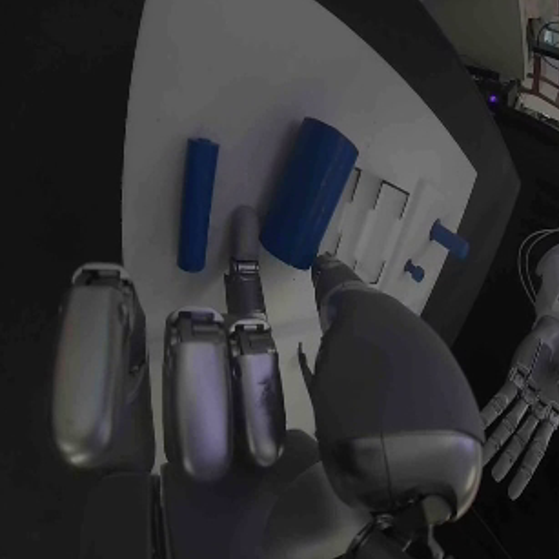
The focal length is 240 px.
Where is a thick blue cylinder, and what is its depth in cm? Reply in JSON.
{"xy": [306, 193], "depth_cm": 11.3}
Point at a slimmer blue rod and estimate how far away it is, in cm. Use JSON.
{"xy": [197, 201], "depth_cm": 10.3}
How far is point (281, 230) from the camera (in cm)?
11.9
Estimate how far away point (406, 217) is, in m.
0.212
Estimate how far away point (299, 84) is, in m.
0.109
